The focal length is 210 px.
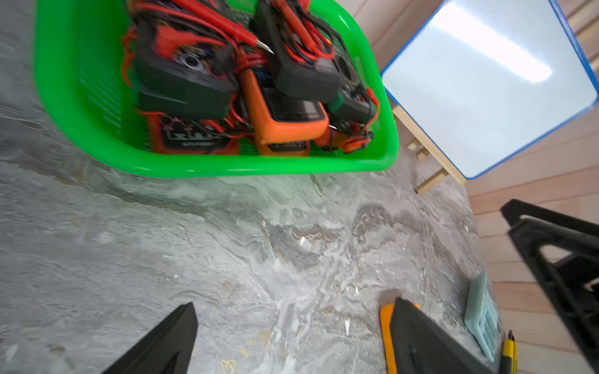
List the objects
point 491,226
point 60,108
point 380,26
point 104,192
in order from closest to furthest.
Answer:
point 60,108 < point 104,192 < point 380,26 < point 491,226

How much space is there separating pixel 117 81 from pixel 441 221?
0.637m

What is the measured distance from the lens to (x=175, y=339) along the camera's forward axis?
7.8 centimetres

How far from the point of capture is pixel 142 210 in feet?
0.696

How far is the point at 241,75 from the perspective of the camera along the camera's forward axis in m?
0.213

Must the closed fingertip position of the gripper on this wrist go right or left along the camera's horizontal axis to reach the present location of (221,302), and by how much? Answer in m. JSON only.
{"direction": "left", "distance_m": 0.079}

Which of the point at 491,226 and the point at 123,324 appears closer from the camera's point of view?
the point at 123,324

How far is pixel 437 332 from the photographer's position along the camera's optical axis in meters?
0.071

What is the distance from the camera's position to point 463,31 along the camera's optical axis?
0.311m

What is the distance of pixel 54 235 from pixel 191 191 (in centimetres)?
11.2

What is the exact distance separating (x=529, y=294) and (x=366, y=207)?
529 millimetres

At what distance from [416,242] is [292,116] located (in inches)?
15.04

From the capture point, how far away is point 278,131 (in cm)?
20.2

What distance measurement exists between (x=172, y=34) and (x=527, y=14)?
449mm

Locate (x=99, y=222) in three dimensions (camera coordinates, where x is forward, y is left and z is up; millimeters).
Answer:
(193, 179, -27)

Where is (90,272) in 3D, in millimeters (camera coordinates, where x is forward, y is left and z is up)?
(181, 177, -66)

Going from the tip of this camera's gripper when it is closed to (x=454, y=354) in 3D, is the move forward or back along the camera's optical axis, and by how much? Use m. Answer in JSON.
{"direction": "back", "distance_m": 0.033}

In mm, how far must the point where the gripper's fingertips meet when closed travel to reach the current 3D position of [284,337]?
192

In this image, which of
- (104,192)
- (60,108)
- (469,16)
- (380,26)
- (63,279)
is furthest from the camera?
(380,26)

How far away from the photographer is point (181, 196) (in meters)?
0.234

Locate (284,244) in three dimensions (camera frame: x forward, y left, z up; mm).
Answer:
(282, 13, -68)

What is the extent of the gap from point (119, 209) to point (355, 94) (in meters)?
0.285

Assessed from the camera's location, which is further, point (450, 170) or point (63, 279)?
point (450, 170)

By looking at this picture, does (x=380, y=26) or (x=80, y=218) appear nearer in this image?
(x=80, y=218)

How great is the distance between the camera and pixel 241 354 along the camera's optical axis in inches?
8.74

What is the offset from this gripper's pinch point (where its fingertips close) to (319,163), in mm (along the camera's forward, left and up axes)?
(124, -26, 78)

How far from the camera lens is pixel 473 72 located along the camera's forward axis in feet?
1.099
